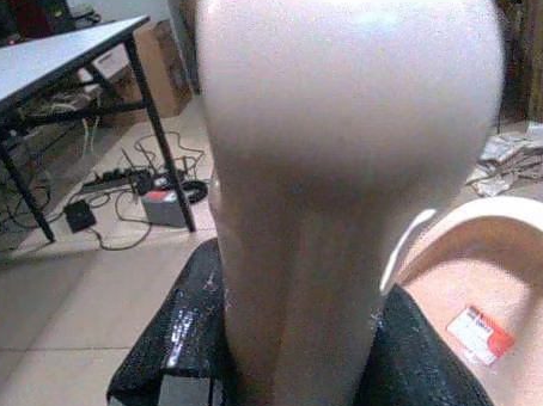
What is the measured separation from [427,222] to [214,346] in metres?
0.03

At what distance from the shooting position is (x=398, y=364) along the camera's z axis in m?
0.06

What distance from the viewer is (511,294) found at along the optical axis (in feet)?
1.87

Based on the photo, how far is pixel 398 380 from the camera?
0.06 metres

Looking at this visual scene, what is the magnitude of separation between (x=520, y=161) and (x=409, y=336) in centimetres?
145.7

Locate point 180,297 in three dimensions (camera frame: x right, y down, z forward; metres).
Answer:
(-0.013, 0.014, 0.069)

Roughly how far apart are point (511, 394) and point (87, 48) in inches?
38.30

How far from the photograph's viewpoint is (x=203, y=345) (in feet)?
0.20

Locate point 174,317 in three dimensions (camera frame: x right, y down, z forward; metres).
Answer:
(-0.014, 0.016, 0.067)

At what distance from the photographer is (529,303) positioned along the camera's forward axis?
0.56 meters

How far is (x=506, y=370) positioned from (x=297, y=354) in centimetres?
58.5

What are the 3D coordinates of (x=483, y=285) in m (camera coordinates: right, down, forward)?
(0.248, 0.098, 0.580)

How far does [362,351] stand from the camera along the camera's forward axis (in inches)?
2.35

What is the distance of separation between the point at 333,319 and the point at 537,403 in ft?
1.96

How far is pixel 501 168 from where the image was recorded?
138.0 cm

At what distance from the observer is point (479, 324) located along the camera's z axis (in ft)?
1.89

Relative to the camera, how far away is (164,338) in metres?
0.06
